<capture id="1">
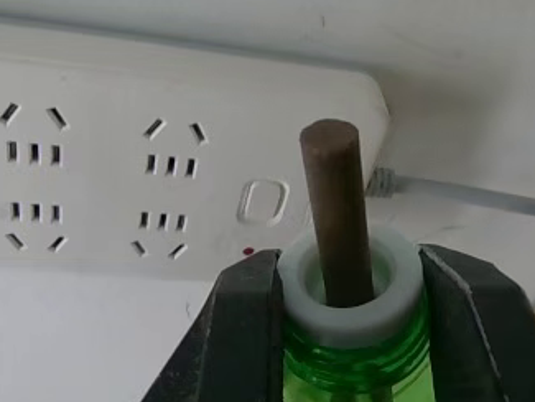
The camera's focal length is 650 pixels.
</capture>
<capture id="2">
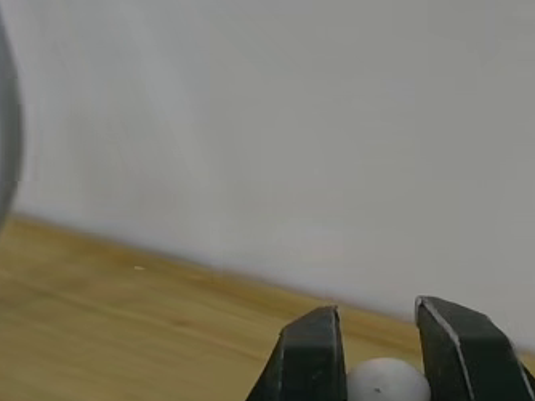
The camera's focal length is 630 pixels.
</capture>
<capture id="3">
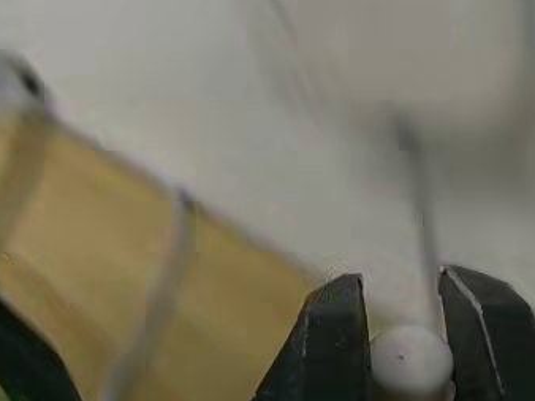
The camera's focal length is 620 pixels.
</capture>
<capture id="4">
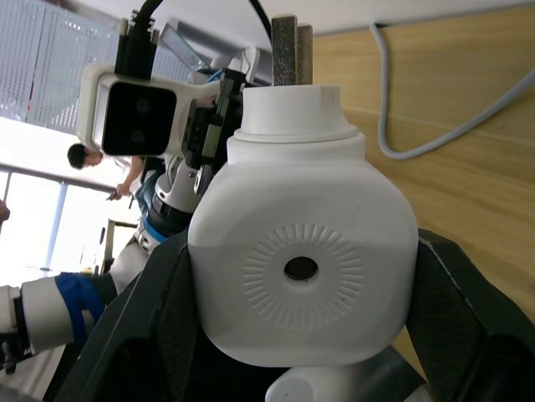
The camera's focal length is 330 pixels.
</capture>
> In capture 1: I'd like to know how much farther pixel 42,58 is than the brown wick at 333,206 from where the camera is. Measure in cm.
10.6
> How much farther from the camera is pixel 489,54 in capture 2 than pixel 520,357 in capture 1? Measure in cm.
7.4
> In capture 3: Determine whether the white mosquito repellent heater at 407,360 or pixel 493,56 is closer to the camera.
white mosquito repellent heater at 407,360
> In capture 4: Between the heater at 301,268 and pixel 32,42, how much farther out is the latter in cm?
107.7
